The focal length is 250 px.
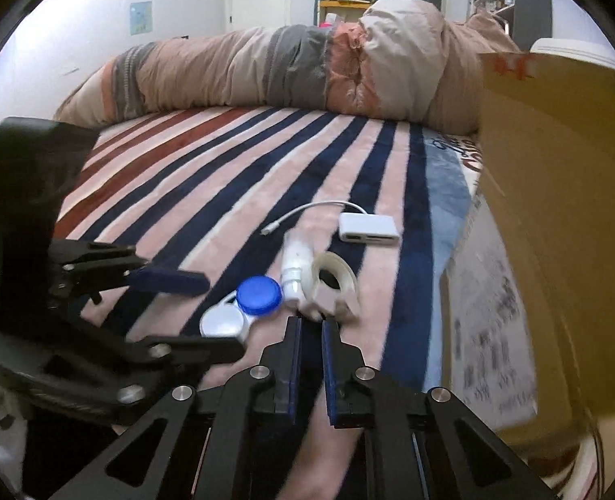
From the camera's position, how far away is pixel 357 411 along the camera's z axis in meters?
0.062

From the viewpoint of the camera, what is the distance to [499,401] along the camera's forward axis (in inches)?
2.42

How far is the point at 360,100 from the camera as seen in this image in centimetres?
48.8

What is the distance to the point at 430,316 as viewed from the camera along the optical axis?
0.166 metres

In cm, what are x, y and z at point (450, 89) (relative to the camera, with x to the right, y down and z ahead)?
(30.9, -35.3, 39.2)

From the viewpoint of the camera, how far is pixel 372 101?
47.8 centimetres

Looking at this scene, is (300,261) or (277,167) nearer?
(300,261)

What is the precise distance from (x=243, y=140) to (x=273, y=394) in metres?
0.414

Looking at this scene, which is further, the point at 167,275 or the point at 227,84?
the point at 227,84

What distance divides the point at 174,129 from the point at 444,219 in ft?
1.822

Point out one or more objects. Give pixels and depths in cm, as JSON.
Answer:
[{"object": "tape dispenser", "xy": [334, 281], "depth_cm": 17.1}, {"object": "rolled duvet", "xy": [308, 66], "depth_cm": 45.5}]

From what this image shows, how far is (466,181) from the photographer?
32.2cm

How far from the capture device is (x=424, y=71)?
37.2 centimetres

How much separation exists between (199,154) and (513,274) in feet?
1.345

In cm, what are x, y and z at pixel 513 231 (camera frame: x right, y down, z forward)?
(8.7, -0.9, 7.8)

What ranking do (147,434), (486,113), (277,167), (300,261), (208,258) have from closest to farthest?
(147,434) → (486,113) → (300,261) → (208,258) → (277,167)

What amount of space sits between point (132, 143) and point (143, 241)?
38.6cm

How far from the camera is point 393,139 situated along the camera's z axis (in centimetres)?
42.9
